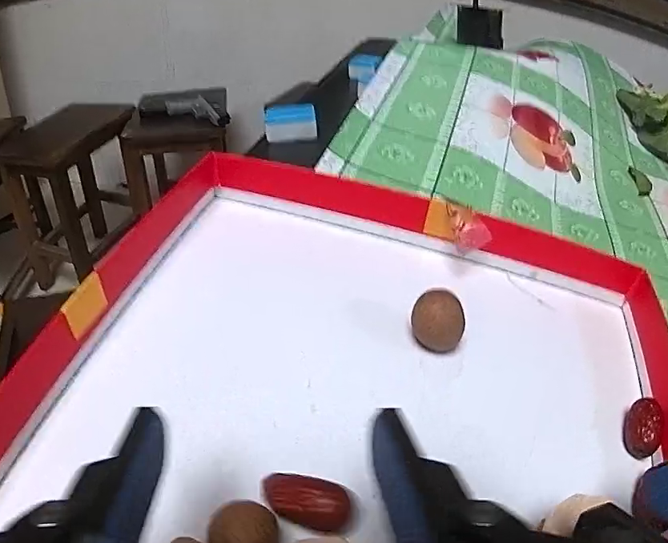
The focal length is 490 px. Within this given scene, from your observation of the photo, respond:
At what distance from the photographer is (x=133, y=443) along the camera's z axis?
9.6 centimetres

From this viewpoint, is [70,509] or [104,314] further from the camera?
[104,314]

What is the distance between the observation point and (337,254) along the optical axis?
248 millimetres

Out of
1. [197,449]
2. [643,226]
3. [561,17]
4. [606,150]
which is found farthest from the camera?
[561,17]

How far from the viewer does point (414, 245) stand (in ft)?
0.860

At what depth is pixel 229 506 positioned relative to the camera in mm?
126

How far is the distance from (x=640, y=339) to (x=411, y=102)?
0.246 meters

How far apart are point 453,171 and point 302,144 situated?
0.114 metres

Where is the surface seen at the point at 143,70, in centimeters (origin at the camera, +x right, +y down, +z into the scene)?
(-59.8, -66.4, 142.6)

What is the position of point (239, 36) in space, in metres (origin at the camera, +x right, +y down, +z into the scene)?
(-0.262, -0.698, 1.326)

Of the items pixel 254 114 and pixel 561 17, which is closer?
pixel 561 17

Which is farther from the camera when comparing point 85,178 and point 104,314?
point 85,178

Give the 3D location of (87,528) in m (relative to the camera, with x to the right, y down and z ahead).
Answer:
(-0.041, 0.045, 0.069)

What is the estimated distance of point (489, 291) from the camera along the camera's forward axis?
0.796 ft

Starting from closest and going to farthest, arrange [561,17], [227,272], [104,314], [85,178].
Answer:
[104,314], [227,272], [561,17], [85,178]

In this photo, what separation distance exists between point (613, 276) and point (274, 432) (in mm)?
199

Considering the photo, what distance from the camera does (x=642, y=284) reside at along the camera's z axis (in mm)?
233

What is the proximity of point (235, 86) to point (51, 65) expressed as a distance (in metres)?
0.715

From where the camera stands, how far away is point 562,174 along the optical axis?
0.365 metres

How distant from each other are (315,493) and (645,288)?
0.680 ft

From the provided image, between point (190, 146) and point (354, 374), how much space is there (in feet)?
3.331

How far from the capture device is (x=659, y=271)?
289 millimetres

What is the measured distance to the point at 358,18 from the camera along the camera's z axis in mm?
1248
